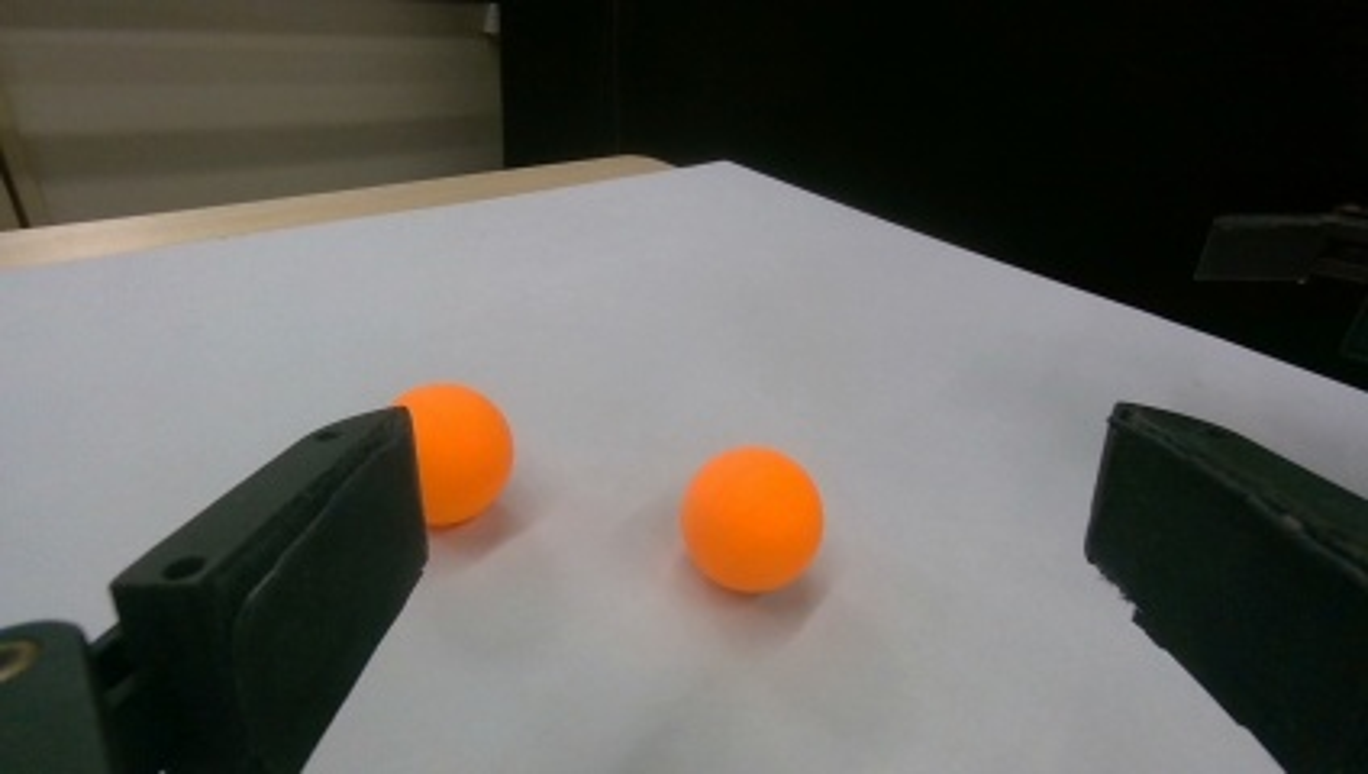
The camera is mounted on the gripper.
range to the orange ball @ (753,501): 183 millimetres.
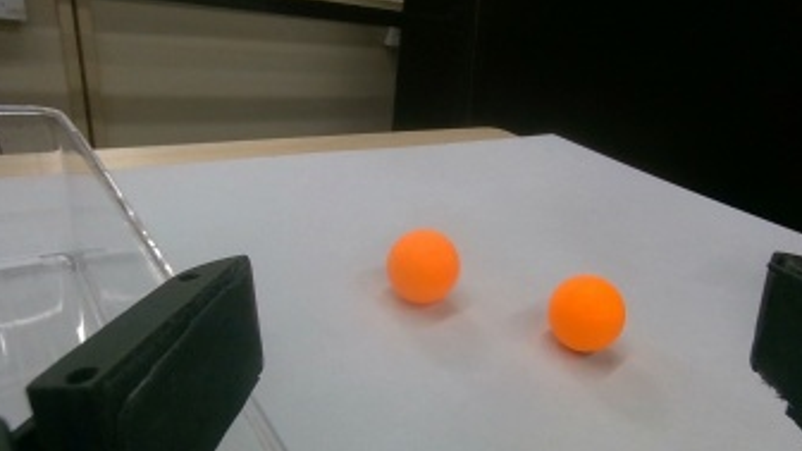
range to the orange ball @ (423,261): 269 millimetres.
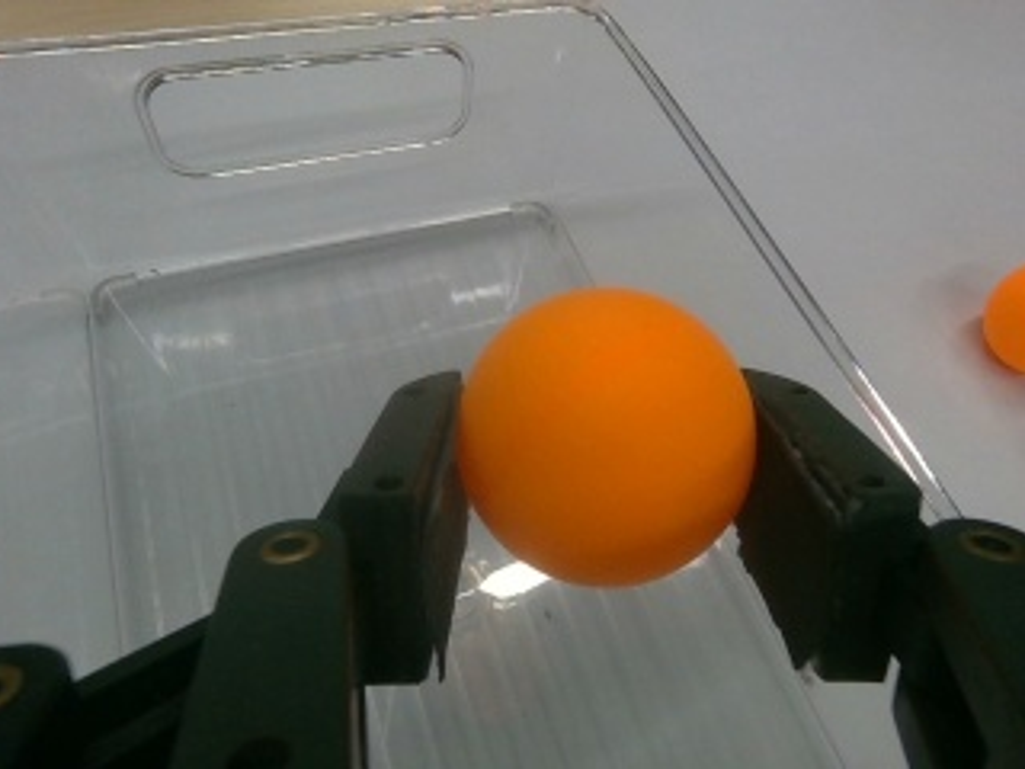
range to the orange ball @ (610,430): 69 millimetres.
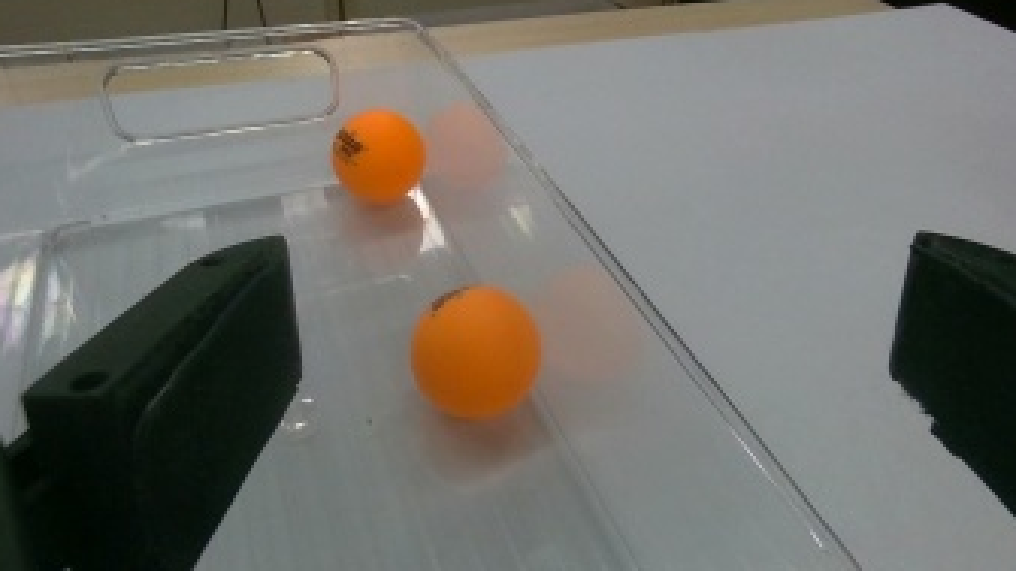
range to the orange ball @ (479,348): 190 millimetres.
